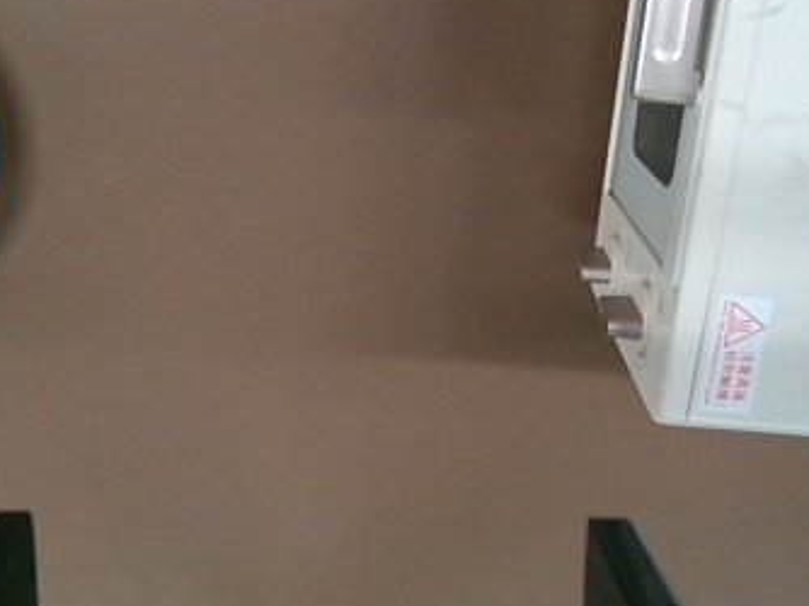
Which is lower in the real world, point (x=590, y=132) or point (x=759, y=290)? Point (x=590, y=132) is lower.
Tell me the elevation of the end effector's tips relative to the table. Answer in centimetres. The drop is 44.2 cm.
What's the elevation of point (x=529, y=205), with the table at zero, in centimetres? Its height is 0.0 cm.
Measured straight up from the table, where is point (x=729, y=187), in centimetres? Its height is 20.7 cm.
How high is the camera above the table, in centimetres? The camera is at 57.5 cm.
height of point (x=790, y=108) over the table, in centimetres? It's 20.8 cm up.
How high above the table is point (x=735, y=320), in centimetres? It's 20.8 cm up.
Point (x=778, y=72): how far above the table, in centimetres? Its height is 20.7 cm.
